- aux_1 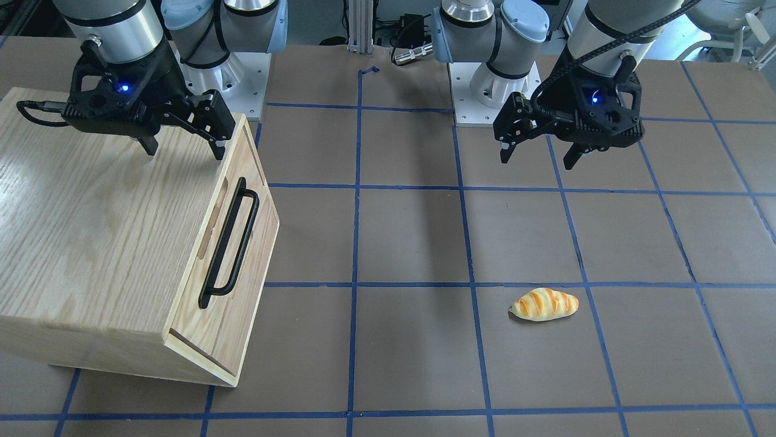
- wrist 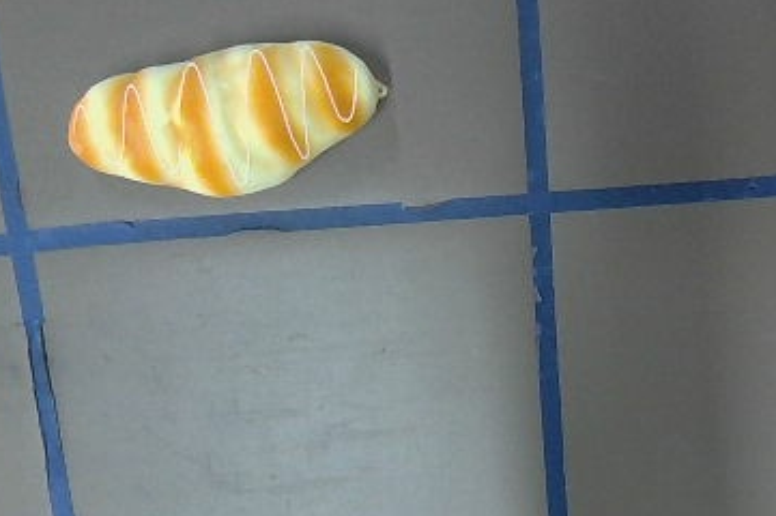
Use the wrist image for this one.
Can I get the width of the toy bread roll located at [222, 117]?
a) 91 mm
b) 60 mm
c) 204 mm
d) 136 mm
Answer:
b
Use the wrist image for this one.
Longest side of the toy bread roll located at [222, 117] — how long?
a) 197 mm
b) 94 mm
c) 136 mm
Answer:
c
